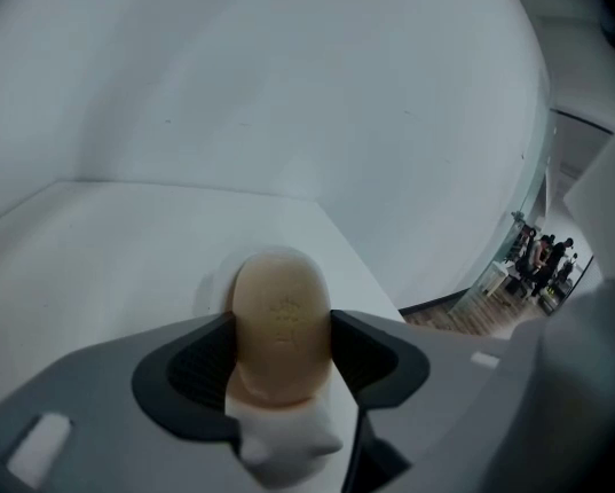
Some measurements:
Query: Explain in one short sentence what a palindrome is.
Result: A palindrome is a word or phrase that reads the same forwards and backwards, such as "level".
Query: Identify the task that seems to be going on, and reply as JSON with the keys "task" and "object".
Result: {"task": "picking up or placing an object", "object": "cream-coloured oval bar, likely soap"}
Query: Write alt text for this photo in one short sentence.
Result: A wide-angle wrist-camera view of a gripper and a pale oval bar above a white surface, with people in the background at the right.
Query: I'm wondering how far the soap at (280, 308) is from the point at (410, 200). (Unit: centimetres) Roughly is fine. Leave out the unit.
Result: 68
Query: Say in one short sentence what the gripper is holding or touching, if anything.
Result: The gripper is holding a rounded, cream-coloured bar that looks like soap, with a mark stamped on it.
